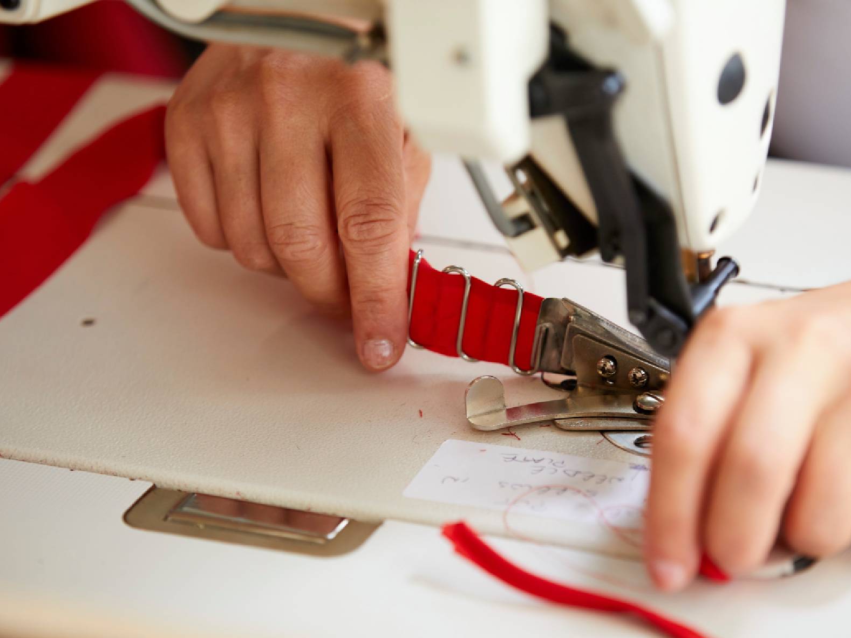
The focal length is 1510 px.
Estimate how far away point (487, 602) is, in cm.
38.2
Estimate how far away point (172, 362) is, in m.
0.494
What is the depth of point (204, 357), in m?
0.497
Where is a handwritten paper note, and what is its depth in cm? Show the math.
Pixel: (533, 482)
Opposite edges: (419, 472), (644, 495)
Apparent size = sqrt((644 - 419)^2 + (495 - 472)^2) = 226 px
Physical size: about 6.3 cm
Depth = focal length * physical size / apparent size = 1510 * 6.3 / 226 = 42.1 cm
